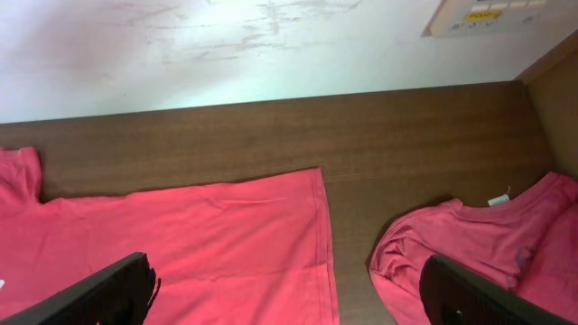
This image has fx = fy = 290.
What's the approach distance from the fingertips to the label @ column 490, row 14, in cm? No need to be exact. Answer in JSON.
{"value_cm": 30}

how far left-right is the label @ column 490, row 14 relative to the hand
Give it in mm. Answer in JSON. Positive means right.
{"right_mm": 229}

